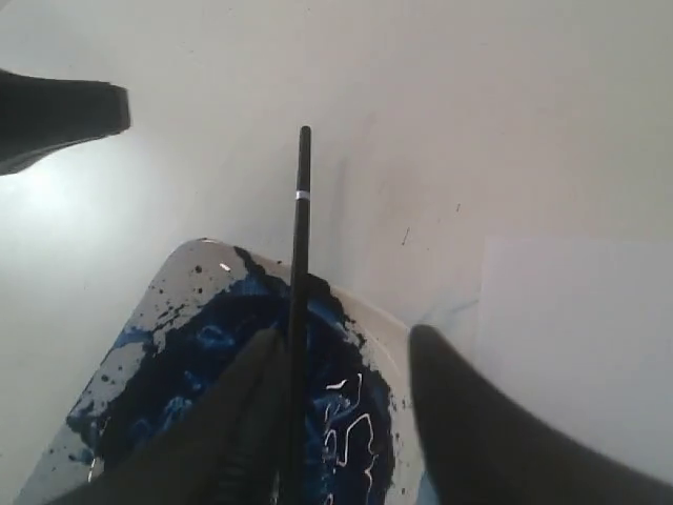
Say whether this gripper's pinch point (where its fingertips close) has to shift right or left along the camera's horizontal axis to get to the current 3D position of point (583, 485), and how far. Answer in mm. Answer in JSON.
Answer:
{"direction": "right", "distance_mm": 27}

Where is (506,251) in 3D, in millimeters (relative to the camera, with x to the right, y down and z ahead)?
(101, 13, 306)

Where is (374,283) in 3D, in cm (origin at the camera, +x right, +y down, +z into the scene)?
(2.6, 3.4, 33.3)

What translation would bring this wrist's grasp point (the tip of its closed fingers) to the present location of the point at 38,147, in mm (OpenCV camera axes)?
(-129, -69, 104)

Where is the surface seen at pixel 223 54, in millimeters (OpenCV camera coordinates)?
(-114, -180, 533)

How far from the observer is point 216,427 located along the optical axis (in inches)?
3.13

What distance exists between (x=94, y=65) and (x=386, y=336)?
542 mm

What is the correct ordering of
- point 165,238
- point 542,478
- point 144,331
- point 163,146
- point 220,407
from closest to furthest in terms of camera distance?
point 542,478 < point 220,407 < point 144,331 < point 165,238 < point 163,146

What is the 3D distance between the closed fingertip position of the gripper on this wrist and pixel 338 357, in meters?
0.195

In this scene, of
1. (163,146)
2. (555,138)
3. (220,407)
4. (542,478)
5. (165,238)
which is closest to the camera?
(542,478)

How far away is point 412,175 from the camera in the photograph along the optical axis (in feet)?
1.186

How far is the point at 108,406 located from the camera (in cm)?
37.2

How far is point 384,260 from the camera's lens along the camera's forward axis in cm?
33.8

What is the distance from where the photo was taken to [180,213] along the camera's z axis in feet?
1.465

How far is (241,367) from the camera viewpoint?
9.9 centimetres

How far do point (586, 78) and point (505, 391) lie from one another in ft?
0.686

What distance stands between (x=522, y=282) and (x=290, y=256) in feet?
0.522

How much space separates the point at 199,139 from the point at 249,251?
0.168 meters

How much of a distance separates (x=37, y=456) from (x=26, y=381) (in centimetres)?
6.9

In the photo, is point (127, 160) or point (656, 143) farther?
point (127, 160)

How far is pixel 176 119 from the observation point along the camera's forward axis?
51.4 centimetres

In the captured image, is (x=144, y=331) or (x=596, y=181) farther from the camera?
(x=144, y=331)

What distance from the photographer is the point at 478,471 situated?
6.9 cm

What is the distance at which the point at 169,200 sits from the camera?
18.11 inches

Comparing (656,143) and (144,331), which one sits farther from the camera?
(144,331)

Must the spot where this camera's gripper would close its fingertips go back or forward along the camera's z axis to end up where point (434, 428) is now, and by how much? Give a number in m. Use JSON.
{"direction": "back", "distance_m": 0.022}

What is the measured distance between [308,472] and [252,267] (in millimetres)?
136
